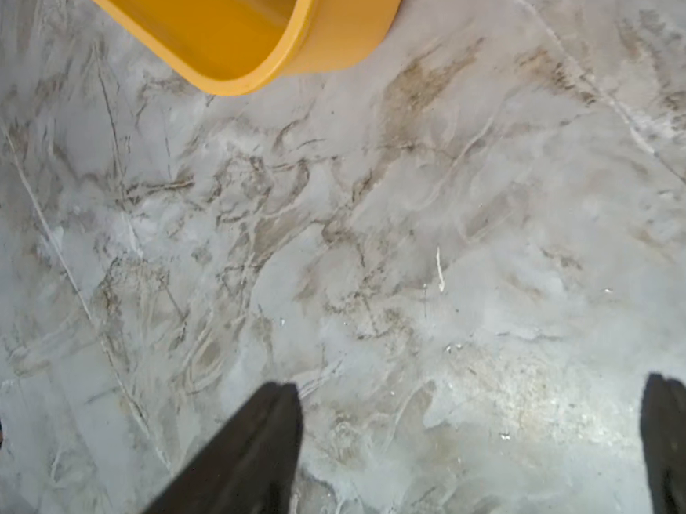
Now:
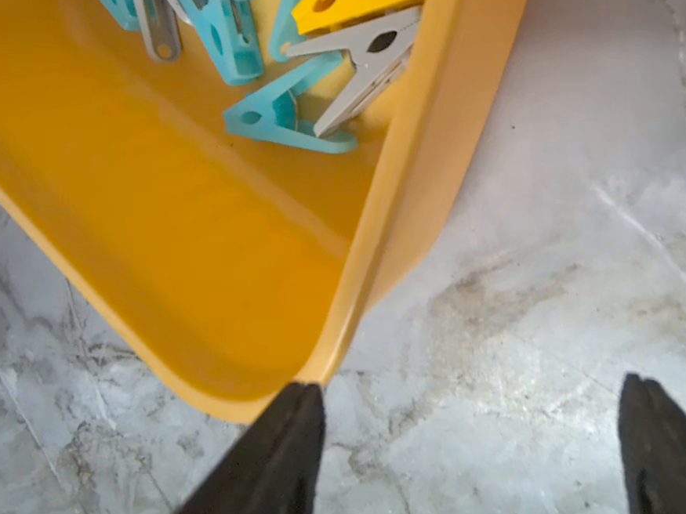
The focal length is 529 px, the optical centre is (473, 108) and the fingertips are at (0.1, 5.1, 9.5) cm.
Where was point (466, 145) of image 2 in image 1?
out of view
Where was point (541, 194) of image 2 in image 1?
out of view
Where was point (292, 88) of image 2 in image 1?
out of view
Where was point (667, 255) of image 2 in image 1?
[539, 17]
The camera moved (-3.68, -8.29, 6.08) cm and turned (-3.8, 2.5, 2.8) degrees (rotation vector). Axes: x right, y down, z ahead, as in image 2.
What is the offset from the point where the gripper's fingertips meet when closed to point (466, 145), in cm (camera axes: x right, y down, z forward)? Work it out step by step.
Same point in image 1: out of view, so can't triangulate
Estimated depth ≈ 14.0 cm
Right of the camera = (x - centre x) * depth / focal length = (466 - 473) * 14.0 / 529 = -0.2 cm
Down from the camera = (y - centre y) * depth / focal length = (145 - 108) * 14.0 / 529 = 1.0 cm
From the fingertips = (right, down, depth) - fingertips = (-0.2, 1.0, 14.0) - (0.1, 5.1, 9.5) = (-0.3, -4.1, 4.5) cm
Would the fingertips close on that exact spot? no
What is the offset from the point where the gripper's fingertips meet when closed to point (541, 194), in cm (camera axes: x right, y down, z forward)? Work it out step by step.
Same point in image 1: out of view, so can't triangulate
Estimated depth ≈ 15.4 cm
Right of the camera ≈ 2.0 cm
Down from the camera ≈ 2.3 cm
From the fingertips = (right, down, depth) - fingertips = (2.0, 2.3, 15.4) - (0.1, 5.1, 9.5) = (1.9, -2.8, 5.9) cm
Would the fingertips close on that exact spot? no
